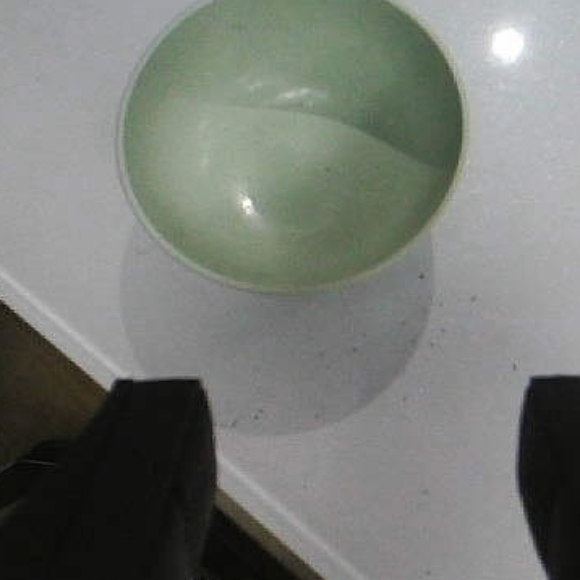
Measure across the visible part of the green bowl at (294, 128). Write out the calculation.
Actual size ≈ 12.9 cm
Edges: (120, 134), (462, 134)
Size in the image = 462 - 120 = 342 px
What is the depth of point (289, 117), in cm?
35.7
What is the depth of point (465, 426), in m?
0.322
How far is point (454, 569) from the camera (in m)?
0.305
